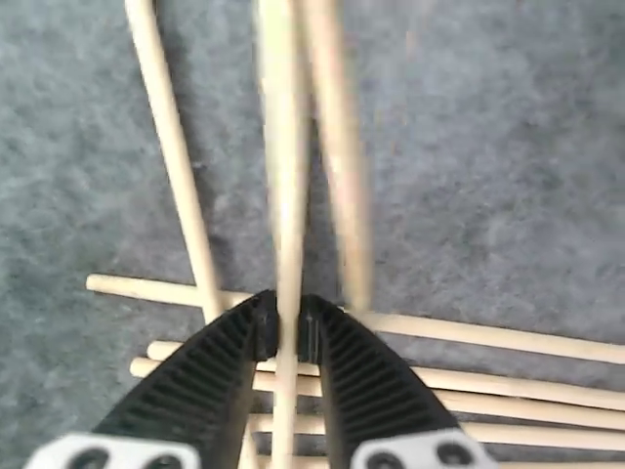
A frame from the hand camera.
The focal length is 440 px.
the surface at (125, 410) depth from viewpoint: 86 mm
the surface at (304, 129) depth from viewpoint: 118 mm
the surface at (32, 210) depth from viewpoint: 128 mm
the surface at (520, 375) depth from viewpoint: 146 mm
